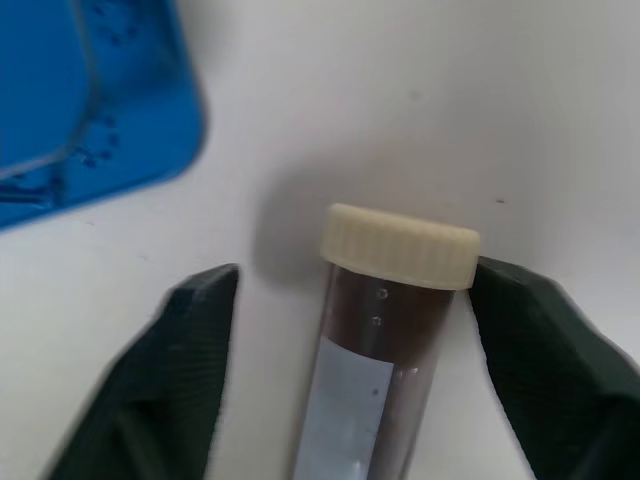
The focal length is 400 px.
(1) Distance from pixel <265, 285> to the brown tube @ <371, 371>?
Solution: 0.036 meters
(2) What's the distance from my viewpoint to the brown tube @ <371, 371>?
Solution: 0.085 meters
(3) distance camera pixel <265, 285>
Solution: 0.105 meters
